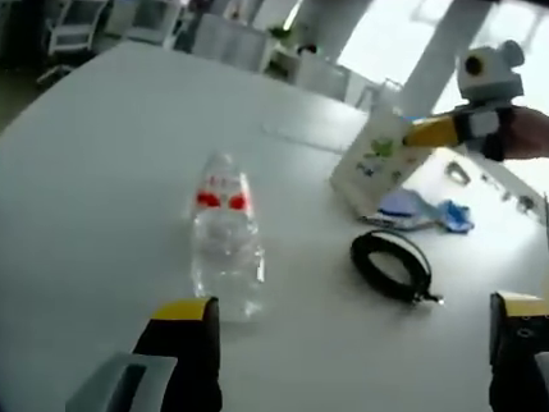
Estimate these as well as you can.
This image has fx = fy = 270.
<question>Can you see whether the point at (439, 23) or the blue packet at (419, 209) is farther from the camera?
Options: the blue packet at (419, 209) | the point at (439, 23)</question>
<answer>the point at (439, 23)</answer>
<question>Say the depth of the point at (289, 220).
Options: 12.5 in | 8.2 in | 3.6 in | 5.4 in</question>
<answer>12.5 in</answer>
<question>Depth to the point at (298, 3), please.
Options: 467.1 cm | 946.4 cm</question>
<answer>467.1 cm</answer>
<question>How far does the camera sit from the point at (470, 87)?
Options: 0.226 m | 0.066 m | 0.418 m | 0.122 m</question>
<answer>0.226 m</answer>
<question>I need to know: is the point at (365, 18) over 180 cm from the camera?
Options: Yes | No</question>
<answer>Yes</answer>
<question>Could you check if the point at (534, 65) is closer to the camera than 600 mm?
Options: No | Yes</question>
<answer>No</answer>
